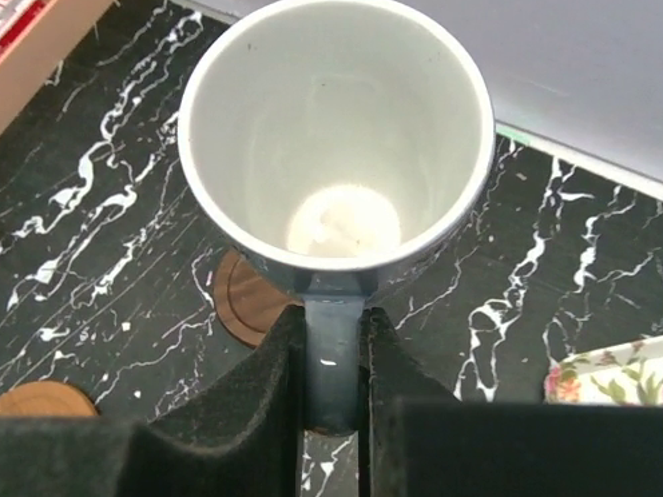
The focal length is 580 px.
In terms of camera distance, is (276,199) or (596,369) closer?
(276,199)

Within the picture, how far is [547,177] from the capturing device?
15.99 inches

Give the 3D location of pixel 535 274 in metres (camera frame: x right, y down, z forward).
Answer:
(0.136, 0.017, 0.379)

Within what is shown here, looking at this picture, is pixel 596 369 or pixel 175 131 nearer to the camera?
pixel 596 369

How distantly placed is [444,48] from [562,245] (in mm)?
289

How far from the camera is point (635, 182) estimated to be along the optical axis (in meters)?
0.395

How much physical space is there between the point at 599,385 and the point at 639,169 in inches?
6.40

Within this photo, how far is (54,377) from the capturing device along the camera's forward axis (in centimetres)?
39.9

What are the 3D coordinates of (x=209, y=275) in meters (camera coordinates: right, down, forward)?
(-0.085, 0.019, 0.413)

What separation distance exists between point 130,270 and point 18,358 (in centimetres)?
9.4

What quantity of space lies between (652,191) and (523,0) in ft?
0.525

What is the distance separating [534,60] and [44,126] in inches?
15.26

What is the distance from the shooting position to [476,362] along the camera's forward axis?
362 mm

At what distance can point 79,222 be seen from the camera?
446mm

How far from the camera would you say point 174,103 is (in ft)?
1.572

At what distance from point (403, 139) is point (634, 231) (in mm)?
293

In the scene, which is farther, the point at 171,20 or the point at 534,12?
the point at 171,20

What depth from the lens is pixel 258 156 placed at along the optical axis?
153 mm

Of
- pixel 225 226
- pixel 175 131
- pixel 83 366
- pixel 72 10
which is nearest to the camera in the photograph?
pixel 225 226

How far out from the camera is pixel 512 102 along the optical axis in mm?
423

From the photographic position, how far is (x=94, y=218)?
446 mm

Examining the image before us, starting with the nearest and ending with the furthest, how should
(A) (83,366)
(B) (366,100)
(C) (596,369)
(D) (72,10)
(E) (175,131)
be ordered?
(B) (366,100) → (C) (596,369) → (A) (83,366) → (E) (175,131) → (D) (72,10)

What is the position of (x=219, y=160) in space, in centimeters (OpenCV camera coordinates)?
(-2.6, -2.0, 13.6)
